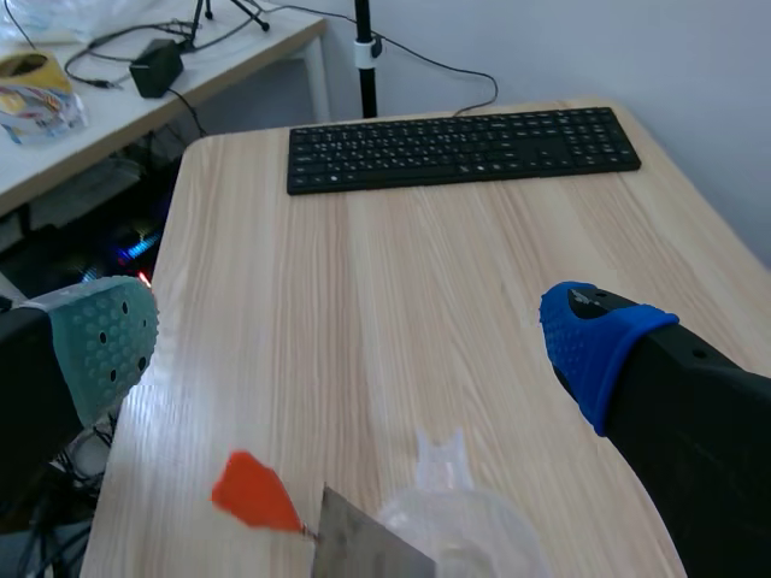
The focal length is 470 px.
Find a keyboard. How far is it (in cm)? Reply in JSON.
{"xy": [464, 147], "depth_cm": 57.3}
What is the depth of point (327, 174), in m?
0.55
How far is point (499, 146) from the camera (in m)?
0.57
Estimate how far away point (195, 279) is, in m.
0.47
